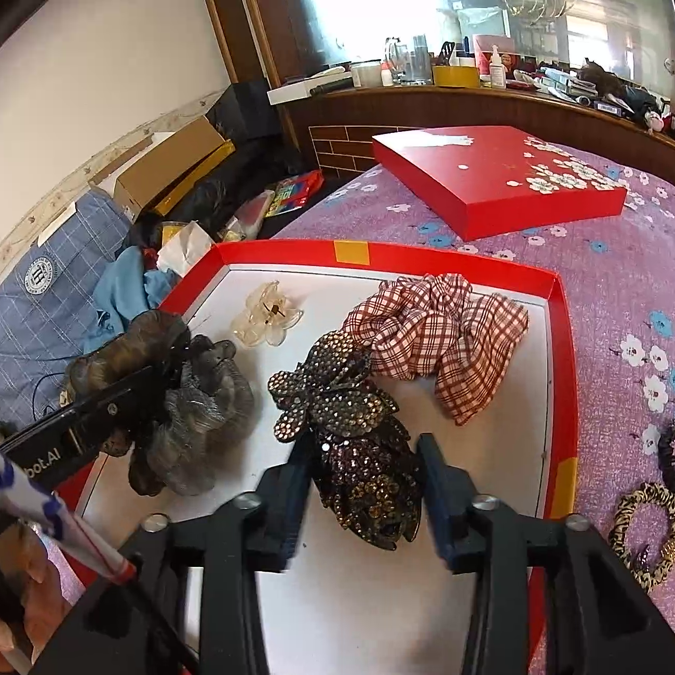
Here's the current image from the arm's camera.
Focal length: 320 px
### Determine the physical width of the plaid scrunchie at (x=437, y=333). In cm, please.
7.2 centimeters

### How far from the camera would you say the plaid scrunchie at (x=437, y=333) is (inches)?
5.6 inches

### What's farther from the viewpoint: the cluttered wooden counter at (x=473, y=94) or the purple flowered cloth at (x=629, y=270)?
The cluttered wooden counter

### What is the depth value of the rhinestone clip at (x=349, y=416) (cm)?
9.8 centimeters

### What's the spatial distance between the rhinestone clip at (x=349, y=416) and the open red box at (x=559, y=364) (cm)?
11.7 centimeters

